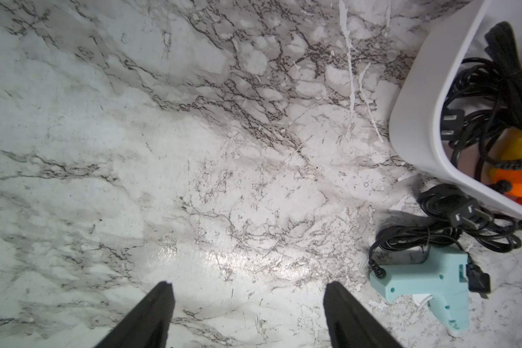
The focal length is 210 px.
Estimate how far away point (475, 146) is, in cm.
21.3
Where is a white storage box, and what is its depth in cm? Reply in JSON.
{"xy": [416, 117], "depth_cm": 17.3}
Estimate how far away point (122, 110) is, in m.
0.192
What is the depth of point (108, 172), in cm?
19.8
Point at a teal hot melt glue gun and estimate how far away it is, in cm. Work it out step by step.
Location: (437, 277)
Edge pixels: (374, 288), (468, 288)
Size in the image = 468 − 374 = 94 px
True size ≈ 10.4 cm
Distance = focal length × true size ÷ size in the image = 210 × 10.4 ÷ 94 = 23.2 cm
